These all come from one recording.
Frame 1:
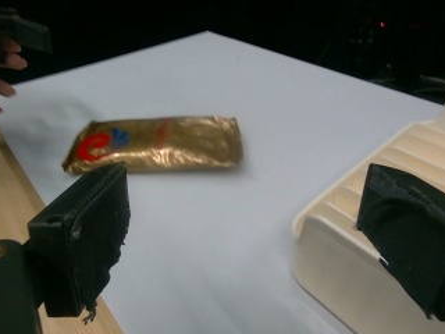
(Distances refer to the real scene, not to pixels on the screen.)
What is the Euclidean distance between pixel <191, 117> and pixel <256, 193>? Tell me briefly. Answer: About 13.3 centimeters apart.
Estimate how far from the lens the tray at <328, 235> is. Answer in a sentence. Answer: The tray at <328, 235> sits about 16.9 centimeters away.
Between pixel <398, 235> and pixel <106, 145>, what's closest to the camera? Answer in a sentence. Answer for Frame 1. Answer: It's pixel <398, 235>.
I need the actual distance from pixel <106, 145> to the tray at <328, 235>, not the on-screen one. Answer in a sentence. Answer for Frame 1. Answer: It's about 25.8 centimeters.
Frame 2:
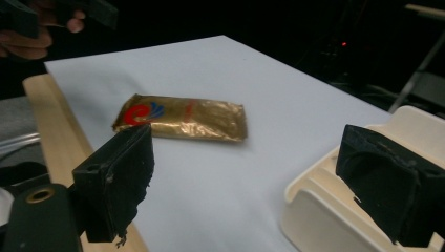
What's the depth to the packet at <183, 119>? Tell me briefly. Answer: 34.1 centimeters or so.
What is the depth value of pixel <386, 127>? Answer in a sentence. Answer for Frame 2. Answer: Its depth is about 32.4 centimeters.
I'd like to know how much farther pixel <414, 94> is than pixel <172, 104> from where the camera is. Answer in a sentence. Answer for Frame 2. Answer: Pixel <414, 94> is farther by 109.4 centimeters.
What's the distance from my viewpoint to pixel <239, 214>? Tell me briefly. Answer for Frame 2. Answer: Close to 25.5 centimeters.
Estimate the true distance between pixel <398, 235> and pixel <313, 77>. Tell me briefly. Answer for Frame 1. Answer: 49.4 centimeters
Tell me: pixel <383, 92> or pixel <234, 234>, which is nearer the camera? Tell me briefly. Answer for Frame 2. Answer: Should be pixel <234, 234>.
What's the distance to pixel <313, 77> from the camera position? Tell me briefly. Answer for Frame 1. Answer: 52.8 centimeters, roughly.
